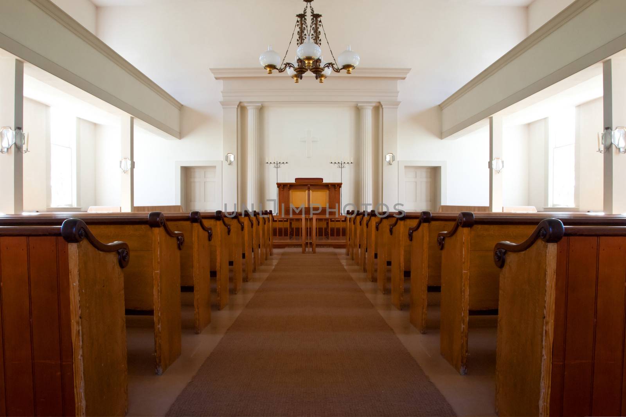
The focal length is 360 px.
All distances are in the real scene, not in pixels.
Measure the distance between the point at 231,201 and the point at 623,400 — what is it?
28.5 ft

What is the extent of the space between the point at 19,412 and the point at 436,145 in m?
9.83

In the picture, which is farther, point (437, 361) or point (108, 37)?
point (108, 37)

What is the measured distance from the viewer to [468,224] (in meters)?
1.79

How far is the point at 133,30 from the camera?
9.76 meters

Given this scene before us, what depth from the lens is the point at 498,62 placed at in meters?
6.71

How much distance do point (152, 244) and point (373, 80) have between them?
8.54 metres

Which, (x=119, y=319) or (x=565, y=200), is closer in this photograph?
(x=119, y=319)

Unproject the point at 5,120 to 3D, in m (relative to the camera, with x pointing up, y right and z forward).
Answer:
(1.11, -3.87, 4.55)

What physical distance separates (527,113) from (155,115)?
29.1 feet

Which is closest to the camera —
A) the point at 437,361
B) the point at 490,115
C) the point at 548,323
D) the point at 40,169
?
the point at 548,323

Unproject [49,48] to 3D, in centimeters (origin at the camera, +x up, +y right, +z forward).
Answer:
(218, -357, 490)

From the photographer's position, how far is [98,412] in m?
1.32

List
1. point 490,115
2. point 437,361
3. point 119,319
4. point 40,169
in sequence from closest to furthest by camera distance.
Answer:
point 119,319
point 437,361
point 490,115
point 40,169

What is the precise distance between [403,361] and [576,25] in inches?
209

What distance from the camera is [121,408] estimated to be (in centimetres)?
149

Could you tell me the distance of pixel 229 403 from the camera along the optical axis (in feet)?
5.17

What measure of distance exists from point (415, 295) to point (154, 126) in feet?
24.7

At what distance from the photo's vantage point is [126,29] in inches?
385

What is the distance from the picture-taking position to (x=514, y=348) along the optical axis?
1409 mm

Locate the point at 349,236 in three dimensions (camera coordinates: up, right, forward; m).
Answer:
(-0.52, 0.67, 6.64)

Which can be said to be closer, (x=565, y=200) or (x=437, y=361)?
(x=437, y=361)

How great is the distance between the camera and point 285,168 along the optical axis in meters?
10.1
